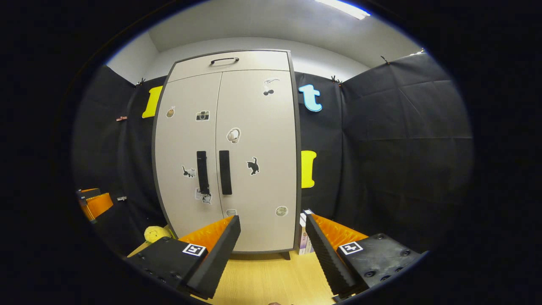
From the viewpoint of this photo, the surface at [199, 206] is 15.8 inches away.
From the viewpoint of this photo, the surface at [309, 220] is 5.0 inches away.
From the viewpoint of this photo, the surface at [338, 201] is 41.5 inches away.
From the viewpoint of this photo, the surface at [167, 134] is 14.8 inches away.
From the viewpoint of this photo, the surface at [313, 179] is 38.5 inches away.
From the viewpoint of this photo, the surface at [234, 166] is 15.6 inches away.
